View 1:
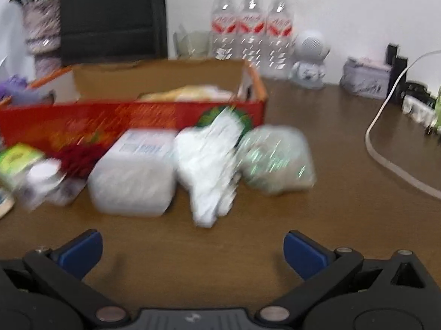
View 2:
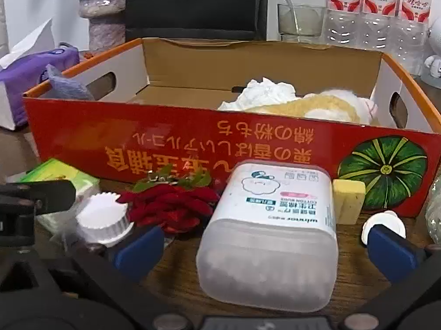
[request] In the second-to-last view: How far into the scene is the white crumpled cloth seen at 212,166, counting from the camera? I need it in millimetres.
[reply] 225 mm
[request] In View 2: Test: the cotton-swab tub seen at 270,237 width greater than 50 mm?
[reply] yes
